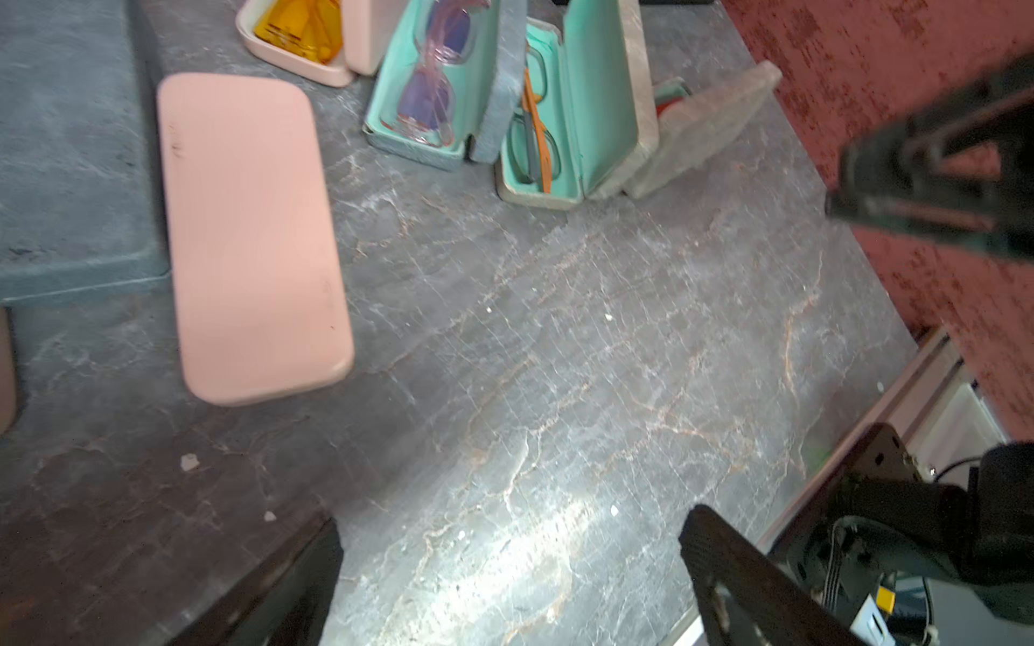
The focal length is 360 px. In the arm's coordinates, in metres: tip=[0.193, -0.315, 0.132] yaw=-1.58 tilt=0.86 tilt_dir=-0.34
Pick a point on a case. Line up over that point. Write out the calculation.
Case: at (560, 128)
Where the gripper would land: (434, 485)
Gap right in the image: about 0.084 m
Gap up in the image: about 0.254 m
Image right, in the arm's axes = (cos(yaw), sin(yaw)) = (cos(-1.58), sin(-1.58)) = (-0.009, -1.000)
Image up, in the arm's axes = (-sin(yaw), cos(yaw)) = (1.000, -0.009)
Move = gap right * image right + gap up * image up = 0.084 * (-0.009, -1.000) + 0.254 * (1.000, -0.009) = (0.253, -0.086) m
Goal = tip + move = (0.193, -0.315) + (0.253, -0.086) = (0.446, -0.401) m
Length of the move = sqrt(0.253^2 + (-0.086)^2) = 0.267 m
Already lined up (within 0.02 m)? 0.267 >= 0.02, so no
